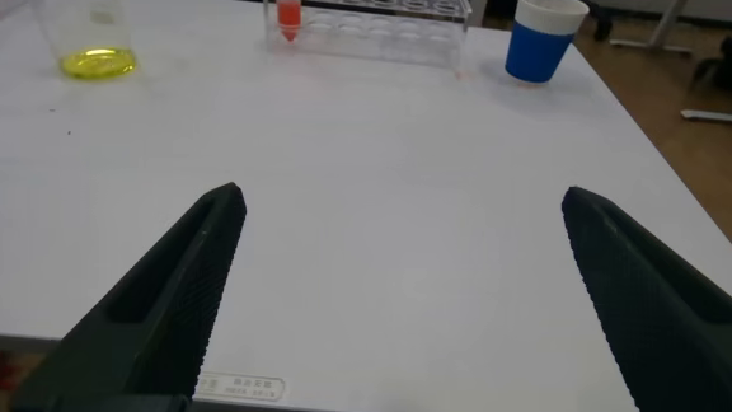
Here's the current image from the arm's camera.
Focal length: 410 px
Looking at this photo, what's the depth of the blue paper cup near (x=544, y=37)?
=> From where the picture was taken, the blue paper cup near (x=544, y=37) is about 45.4 centimetres away.
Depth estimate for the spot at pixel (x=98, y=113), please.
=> The picture puts the spot at pixel (x=98, y=113) at a depth of 38.6 centimetres.
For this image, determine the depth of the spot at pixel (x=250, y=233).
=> The estimated depth of the spot at pixel (x=250, y=233) from the camera is 29.3 centimetres.
